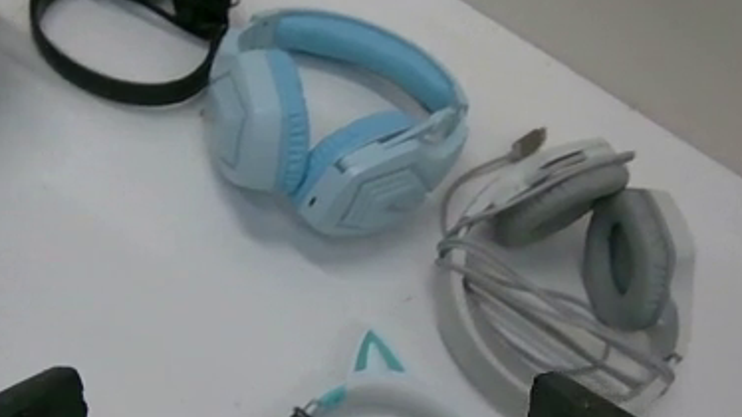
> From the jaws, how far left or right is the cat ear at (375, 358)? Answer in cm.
Right 3.3 centimeters.
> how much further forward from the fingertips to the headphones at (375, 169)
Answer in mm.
316 millimeters.
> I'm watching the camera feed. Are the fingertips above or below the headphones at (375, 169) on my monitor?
Below.
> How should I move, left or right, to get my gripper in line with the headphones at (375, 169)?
Right.
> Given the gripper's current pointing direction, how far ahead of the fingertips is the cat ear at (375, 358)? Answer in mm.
222 millimeters.
